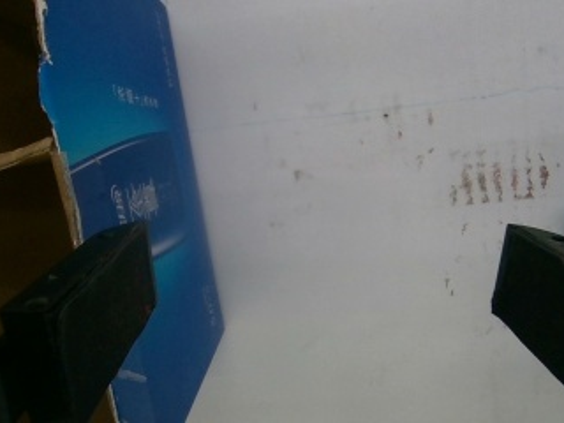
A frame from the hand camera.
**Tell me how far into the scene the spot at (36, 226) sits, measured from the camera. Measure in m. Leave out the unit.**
0.242

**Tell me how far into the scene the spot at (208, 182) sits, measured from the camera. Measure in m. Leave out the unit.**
0.289

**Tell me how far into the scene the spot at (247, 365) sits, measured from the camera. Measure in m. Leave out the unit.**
0.320

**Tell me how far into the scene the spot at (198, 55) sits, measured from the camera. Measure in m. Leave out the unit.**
0.271

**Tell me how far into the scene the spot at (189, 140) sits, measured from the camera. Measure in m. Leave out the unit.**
0.279

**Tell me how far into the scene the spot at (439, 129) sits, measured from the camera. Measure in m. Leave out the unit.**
0.274

